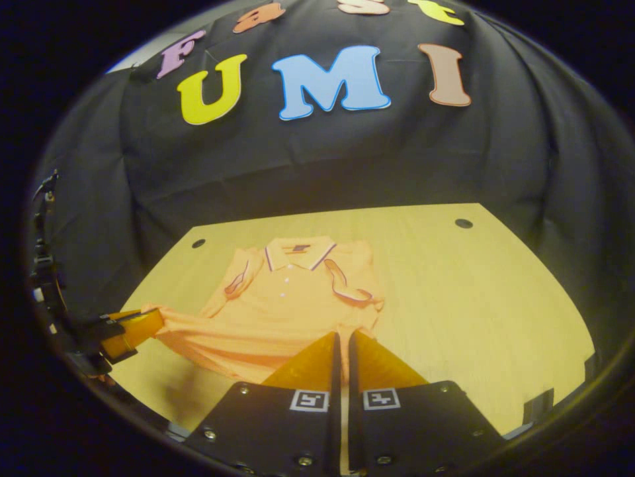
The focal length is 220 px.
Could you tell me how far apart point (437,330) and point (505,143) really are?
A. 69.9 cm B. 37.4 cm

A. 69.9 cm

Please report the distance between the lens and point (219,235).
A. 99.4 cm B. 67.4 cm C. 45.6 cm D. 146.8 cm

B. 67.4 cm

Tell me: point (437,330) or point (404,175), which is nearer the camera?
A. point (437,330) B. point (404,175)

A. point (437,330)

From the camera, how far is point (505,143)?
A. 41.2 cm B. 5.6 cm C. 10.9 cm D. 21.2 cm

A. 41.2 cm

I want the depth gap: how far behind point (426,276) is point (188,297)?
A. 23.0 cm B. 5.5 cm C. 11.3 cm D. 2.7 cm

B. 5.5 cm

